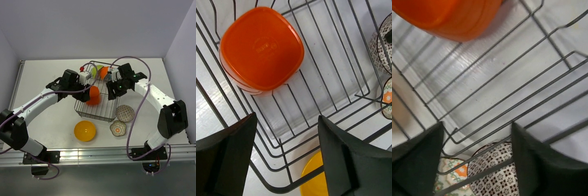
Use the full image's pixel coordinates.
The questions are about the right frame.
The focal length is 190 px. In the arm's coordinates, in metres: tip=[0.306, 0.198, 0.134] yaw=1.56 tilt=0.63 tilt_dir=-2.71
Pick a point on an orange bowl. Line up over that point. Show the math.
Orange bowl: pixel (446, 9)
Spot straight below the gripper: (506, 90)
Offset right in the image ≈ -0.032 m
Offset up in the image ≈ 0.091 m
Image right, in the arm's axes = (cos(yaw), sin(yaw)) = (cos(1.56), sin(1.56)) = (0.011, 1.000)
Image up, in the arm's axes = (-sin(yaw), cos(yaw)) = (-1.000, 0.011)
Move = offset right × image right + offset up × image up = -0.032 × (0.011, 1.000) + 0.091 × (-1.000, 0.011) = (-0.091, -0.031) m
Target = tip + move = (0.306, 0.198) + (-0.091, -0.031) = (0.215, 0.167) m
Length of the move = √((-0.091)² + (-0.031)²) = 0.096 m
Lined up to begin with (within 0.02 m)? 0.096 ≥ 0.02, so no
